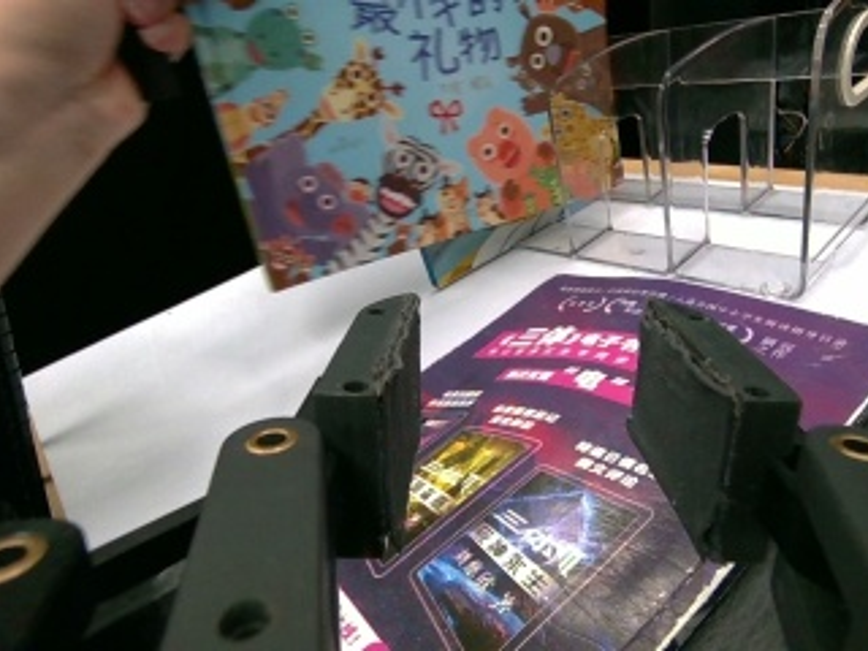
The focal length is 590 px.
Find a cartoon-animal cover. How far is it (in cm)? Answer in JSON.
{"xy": [408, 128], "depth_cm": 38.0}
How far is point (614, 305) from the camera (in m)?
0.282
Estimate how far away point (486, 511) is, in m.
0.188
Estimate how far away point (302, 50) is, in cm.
33.7
